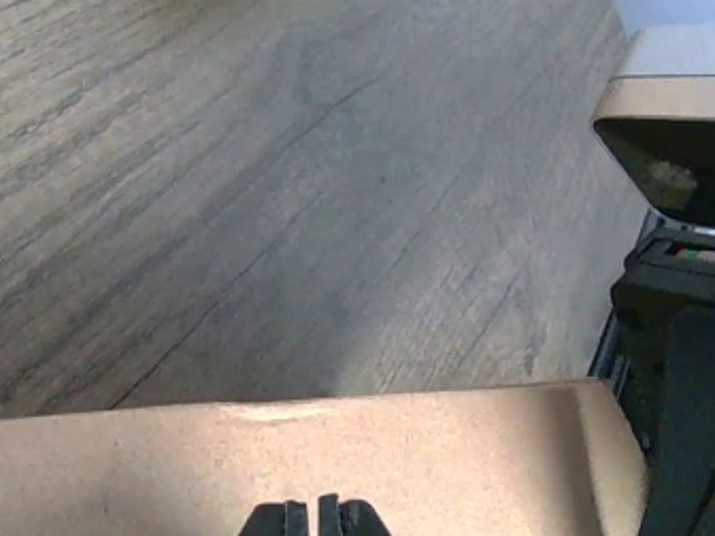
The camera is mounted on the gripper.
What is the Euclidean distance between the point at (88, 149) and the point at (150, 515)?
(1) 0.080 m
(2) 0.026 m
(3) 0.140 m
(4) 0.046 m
(3)
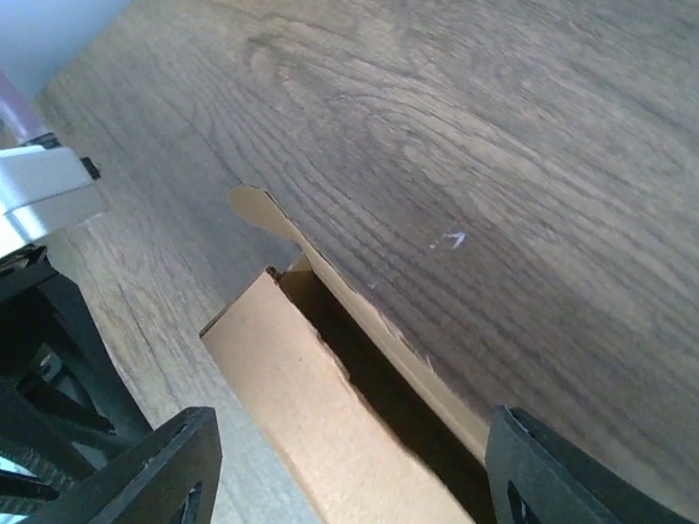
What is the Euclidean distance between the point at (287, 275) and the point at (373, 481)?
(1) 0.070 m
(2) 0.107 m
(2)
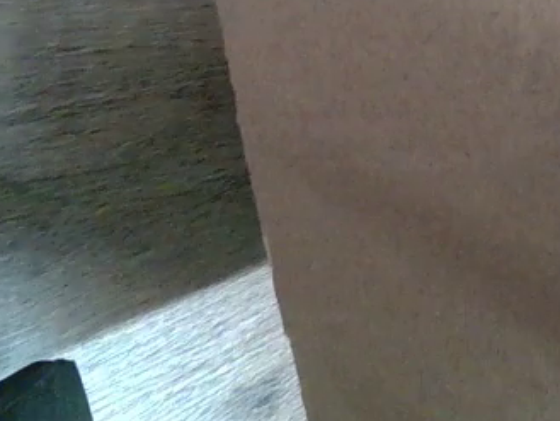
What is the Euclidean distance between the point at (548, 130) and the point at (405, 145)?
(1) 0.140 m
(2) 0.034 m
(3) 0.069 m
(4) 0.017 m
(4)
